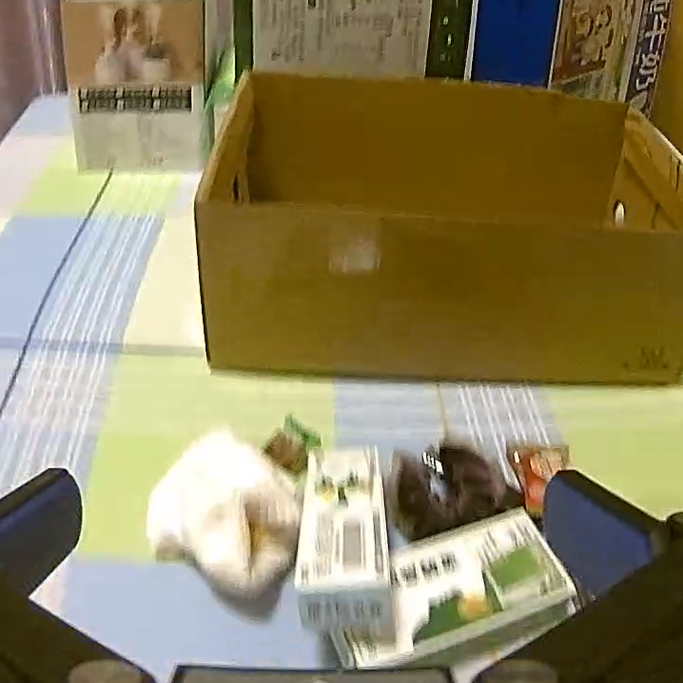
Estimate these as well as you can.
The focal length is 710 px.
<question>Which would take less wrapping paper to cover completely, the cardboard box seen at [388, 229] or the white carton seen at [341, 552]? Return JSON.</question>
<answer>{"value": "the white carton"}</answer>
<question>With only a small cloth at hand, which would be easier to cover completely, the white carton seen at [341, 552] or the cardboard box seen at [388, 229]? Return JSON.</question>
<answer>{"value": "the white carton"}</answer>
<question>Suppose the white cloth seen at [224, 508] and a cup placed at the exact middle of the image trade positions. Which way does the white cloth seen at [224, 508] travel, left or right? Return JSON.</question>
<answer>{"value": "right"}</answer>
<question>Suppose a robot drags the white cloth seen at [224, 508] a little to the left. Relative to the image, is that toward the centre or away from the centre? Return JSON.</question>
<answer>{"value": "away from the centre"}</answer>
